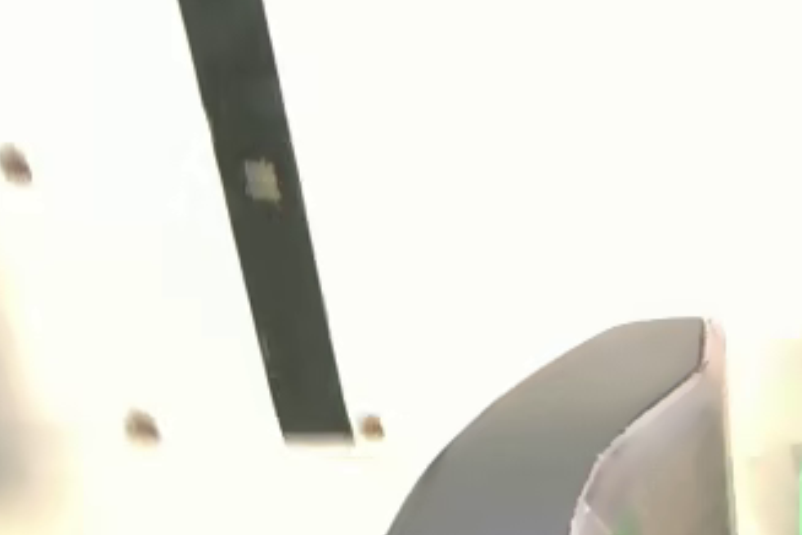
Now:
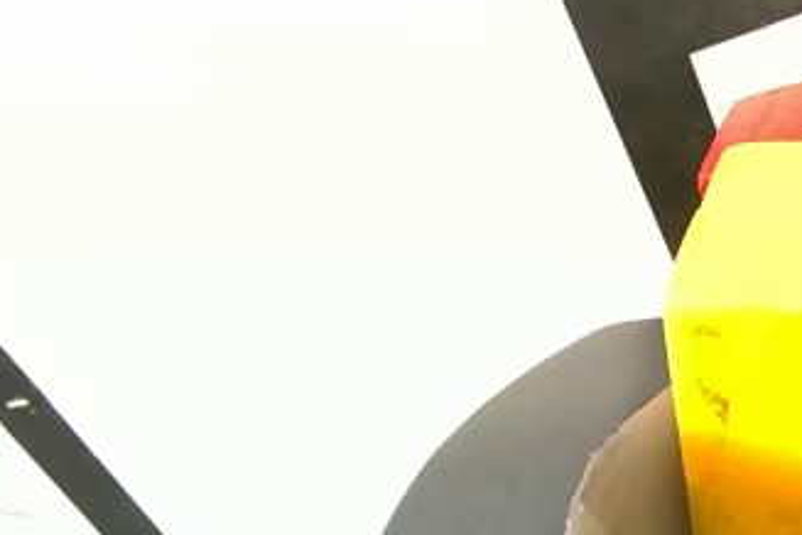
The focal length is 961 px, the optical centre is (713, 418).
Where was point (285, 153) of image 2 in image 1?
[728, 9]
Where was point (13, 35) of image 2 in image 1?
out of view
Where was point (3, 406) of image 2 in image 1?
[239, 174]
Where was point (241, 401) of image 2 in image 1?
[526, 240]
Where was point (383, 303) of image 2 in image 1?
[741, 182]
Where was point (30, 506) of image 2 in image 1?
[191, 296]
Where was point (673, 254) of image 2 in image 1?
out of view
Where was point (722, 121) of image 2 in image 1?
out of view
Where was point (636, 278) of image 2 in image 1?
out of view
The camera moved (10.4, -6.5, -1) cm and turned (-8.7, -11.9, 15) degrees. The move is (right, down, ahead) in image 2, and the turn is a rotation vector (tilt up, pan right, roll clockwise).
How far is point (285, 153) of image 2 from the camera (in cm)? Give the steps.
Match in image 1: (728, 9)
Lens distortion: small
Corrected for the turn = (728, 9) rotated by (8.7, 11.9, -15) degrees = (800, -199)
Shift in x = 800 − 285 = 515 px
Pixels from centre = 800 − 713 = 87 px
Depth = (focal length × move right − pixels from centre × move ahead) ÷ shift = (961 × 10.4 − 87 × (-1)) ÷ 515 = (9994.4 − (-87)) ÷ 515 = 10081.4 ÷ 515 = 19.6 cm
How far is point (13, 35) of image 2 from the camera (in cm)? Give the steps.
Match in image 1: out of view, so can't triangulate
Depth by eye ≈ 18.8 cm
